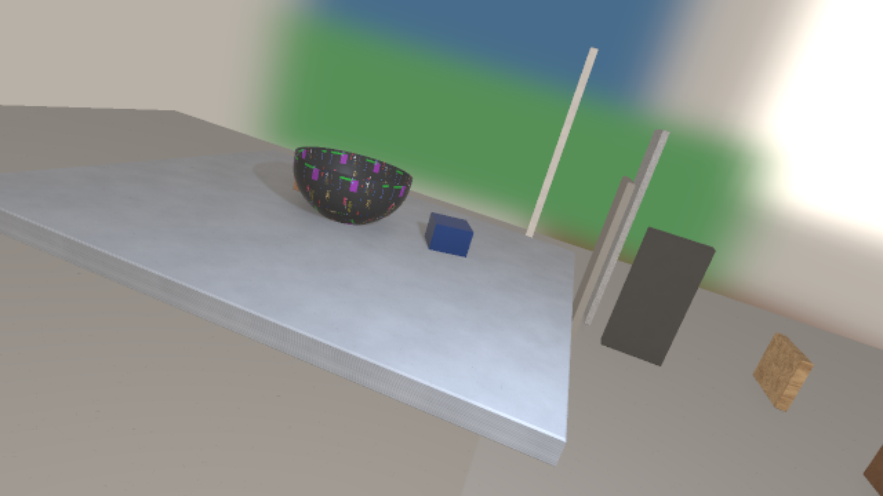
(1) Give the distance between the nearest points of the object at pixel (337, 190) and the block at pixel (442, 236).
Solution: 4.8 centimetres
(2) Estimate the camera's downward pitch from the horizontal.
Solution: 18 degrees
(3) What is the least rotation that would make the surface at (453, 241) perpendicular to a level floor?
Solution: 0 degrees
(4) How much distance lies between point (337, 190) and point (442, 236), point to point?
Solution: 17.6 centimetres
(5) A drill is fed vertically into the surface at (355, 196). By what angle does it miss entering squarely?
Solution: 77 degrees
